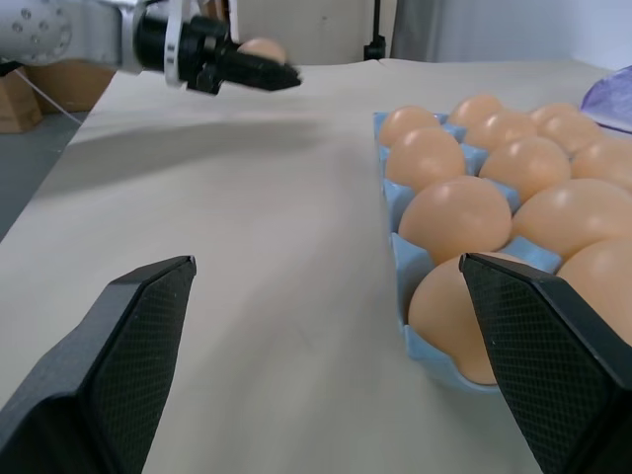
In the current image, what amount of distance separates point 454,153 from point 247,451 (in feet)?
0.554

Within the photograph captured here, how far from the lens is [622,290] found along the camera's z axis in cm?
12.6

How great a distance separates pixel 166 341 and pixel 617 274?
0.469 ft

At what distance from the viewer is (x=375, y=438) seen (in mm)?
117

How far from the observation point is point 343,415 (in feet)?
0.406

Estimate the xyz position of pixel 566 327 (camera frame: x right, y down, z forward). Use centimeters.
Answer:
(4.3, 1.5, 6.4)

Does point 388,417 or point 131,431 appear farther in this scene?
point 388,417

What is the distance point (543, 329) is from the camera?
69 mm

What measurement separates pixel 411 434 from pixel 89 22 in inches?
13.47

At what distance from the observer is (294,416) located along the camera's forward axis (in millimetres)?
123

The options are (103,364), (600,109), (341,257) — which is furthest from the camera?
(600,109)

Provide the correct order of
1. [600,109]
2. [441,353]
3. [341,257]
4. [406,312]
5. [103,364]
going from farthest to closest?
[600,109]
[341,257]
[406,312]
[441,353]
[103,364]

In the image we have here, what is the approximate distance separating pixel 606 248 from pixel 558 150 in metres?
0.079

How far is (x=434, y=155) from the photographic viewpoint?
199 mm

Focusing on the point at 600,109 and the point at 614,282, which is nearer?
the point at 614,282

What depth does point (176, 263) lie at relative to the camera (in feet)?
0.303

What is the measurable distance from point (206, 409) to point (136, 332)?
68 mm

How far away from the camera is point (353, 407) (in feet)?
0.413

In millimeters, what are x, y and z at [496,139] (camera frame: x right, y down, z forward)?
(111, -57, 231)

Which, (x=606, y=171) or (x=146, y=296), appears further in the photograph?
(x=606, y=171)

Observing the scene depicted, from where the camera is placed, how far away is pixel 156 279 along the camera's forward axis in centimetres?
7.9

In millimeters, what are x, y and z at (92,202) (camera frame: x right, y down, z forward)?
(-137, -21, 242)

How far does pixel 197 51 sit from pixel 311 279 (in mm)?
227
